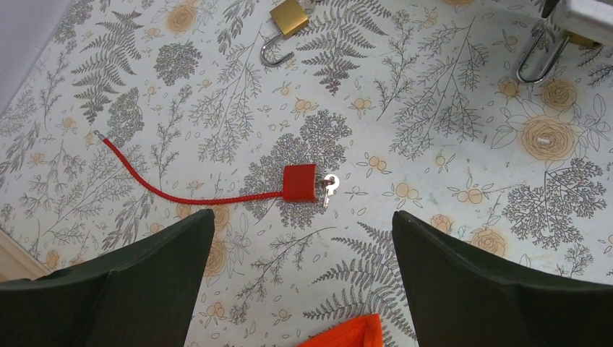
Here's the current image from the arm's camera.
Input: Depth to the small silver key, please.
(A) 29.7 centimeters
(B) 7.3 centimeters
(C) 60.1 centimeters
(D) 14.7 centimeters
Output: A
Input: In this picture, the brass padlock near (290, 18) is left of the gripper or right?
(A) left
(B) right
Output: A
Input: Compute the depth of the brass padlock near (290, 18) in camera coordinates.
(A) 47.7 centimeters
(B) 33.1 centimeters
(C) 98.9 centimeters
(D) 68.6 centimeters
Output: B
Input: Lateral shift needed to align the end effector with the small silver key?
(A) 2.4 centimeters right
(B) 2.4 centimeters left
Output: A
